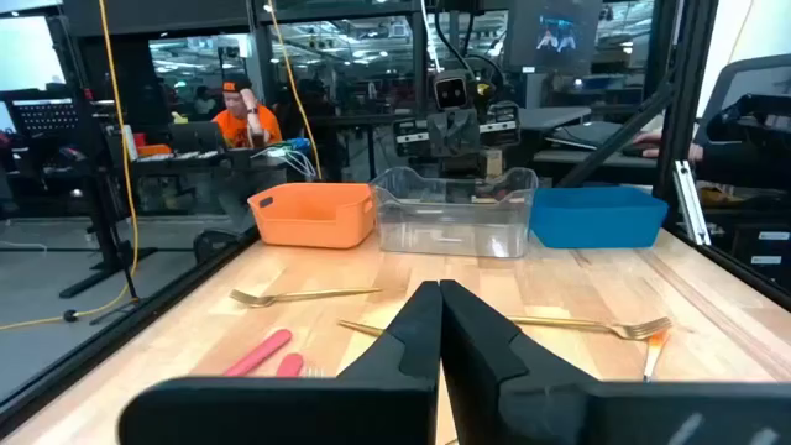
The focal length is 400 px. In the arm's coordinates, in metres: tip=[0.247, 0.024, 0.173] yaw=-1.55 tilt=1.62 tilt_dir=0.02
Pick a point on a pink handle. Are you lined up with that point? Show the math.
Pink handle: at (278, 339)
Where the gripper would land if lowered vertically: below the image
Error right in the image ≈ -0.142 m
Error up in the image ≈ 0.261 m
Image right, in the arm's axes = (cos(yaw), sin(yaw)) = (cos(-1.55), sin(-1.55)) = (0.021, -1.000)
Image up, in the arm's axes = (-sin(yaw), cos(yaw)) = (1.000, 0.021)
Move = error right × image right + error up × image up = -0.142 × (0.021, -1.000) + 0.261 × (1.000, 0.021) = (0.258, 0.147) m
Target = tip + move = (0.247, 0.024) + (0.258, 0.147) = (0.505, 0.171) m
Distance to move = √(0.258² + 0.147²) = 0.297 m
Lined up (within 0.02 m)? 0.297 ≥ 0.02, so no
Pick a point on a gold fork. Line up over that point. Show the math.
Gold fork: at (640, 331)
Where the gripper would land if lowered vertically: below the image
Error right in the image ≈ 0.227 m
Error up in the image ≈ 0.253 m
Image right, in the arm's axes = (cos(yaw), sin(yaw)) = (cos(-1.55), sin(-1.55)) = (0.021, -1.000)
Image up, in the arm's axes = (-sin(yaw), cos(yaw)) = (1.000, 0.021)
Move = error right × image right + error up × image up = 0.227 × (0.021, -1.000) + 0.253 × (1.000, 0.021) = (0.258, -0.222) m
Target = tip + move = (0.247, 0.024) + (0.258, -0.222) = (0.505, -0.198) m
Distance to move = √(0.258² + (-0.222)²) = 0.340 m
Lined up already (within 0.02 m)? 0.340 ≥ 0.02, so no
